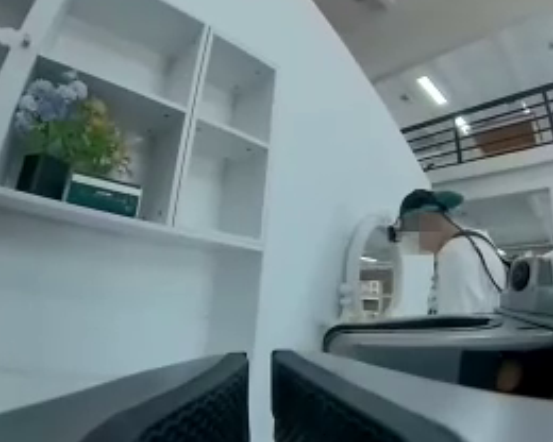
Q1. Check: the can nearer than 4 ft to camera?
A1. I don't see any can in this image.

Q2. Are the camera and the flower pot separated by more than 4.4 ft?
A2. no

